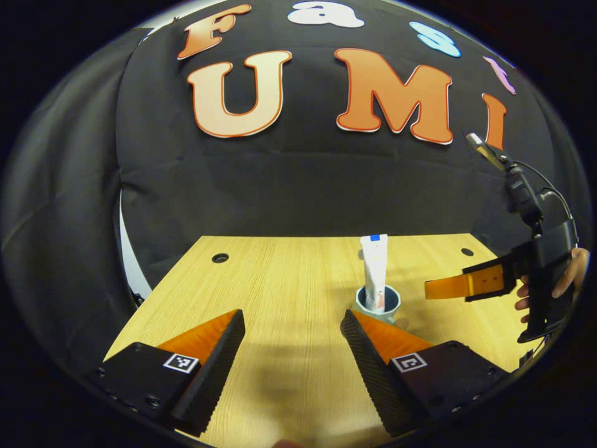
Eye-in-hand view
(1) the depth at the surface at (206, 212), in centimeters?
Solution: 59.2 cm
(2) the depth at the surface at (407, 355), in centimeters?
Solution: 6.3 cm
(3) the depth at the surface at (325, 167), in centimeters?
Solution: 51.2 cm
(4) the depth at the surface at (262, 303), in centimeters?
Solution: 39.9 cm
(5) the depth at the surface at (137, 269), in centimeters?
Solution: 62.9 cm
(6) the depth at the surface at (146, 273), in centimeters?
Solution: 66.1 cm
